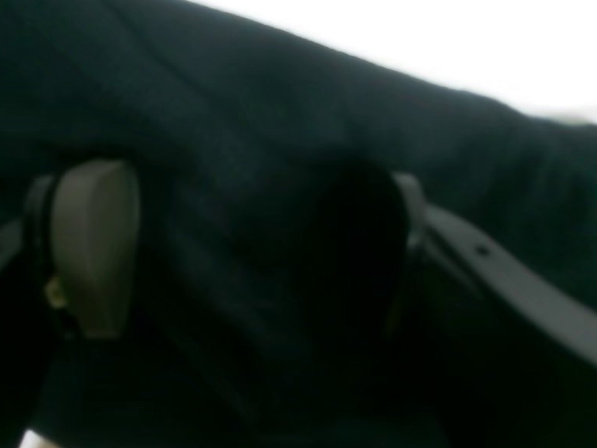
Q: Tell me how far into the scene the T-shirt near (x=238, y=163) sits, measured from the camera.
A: 109 mm.
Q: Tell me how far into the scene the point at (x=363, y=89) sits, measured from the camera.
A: 117 mm.
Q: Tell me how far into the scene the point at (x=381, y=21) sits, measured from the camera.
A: 144 mm.
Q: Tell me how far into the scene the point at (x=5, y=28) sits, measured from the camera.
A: 98 mm.
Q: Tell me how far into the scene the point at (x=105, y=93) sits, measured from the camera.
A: 102 mm.
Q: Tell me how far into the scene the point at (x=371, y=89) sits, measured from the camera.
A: 118 mm.
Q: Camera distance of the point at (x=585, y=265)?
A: Its depth is about 128 mm.
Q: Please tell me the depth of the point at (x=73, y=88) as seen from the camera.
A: Approximately 102 mm.
